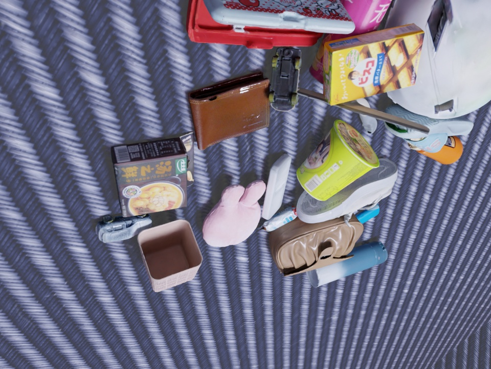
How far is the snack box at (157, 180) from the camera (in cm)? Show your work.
Edge pixels: (116, 182), (193, 169)
Actual size: about 12.1 cm
Size in the image = sqrt((193 - 116)^2 + (182 - 169)^2) = 78 px
Focal length: about 470 px
Distance = focal length * actual size / size in the image = 470 * 12.1 / 78 = 72.9 cm
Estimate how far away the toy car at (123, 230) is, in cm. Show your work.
Edge pixels: (96, 224), (151, 223)
Actual size: about 9.1 cm
Size in the image = sqrt((151 - 96)^2 + (224 - 223)^2) = 55 px
Distance = focal length * actual size / size in the image = 470 * 9.1 / 55 = 77.8 cm
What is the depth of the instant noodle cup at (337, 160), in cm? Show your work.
Edge pixels: (298, 180), (364, 138)
Actual size: about 14.4 cm
Size in the image = sqrt((364 - 298)^2 + (180 - 138)^2) = 78 px
Distance = focal length * actual size / size in the image = 470 * 14.4 / 78 = 86.8 cm
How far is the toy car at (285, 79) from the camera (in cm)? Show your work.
Edge pixels: (288, 47), (282, 111)
Actual size: about 9.5 cm
Size in the image = sqrt((288 - 282)^2 + (111 - 47)^2) = 64 px
Distance = focal length * actual size / size in the image = 470 * 9.5 / 64 = 69.8 cm
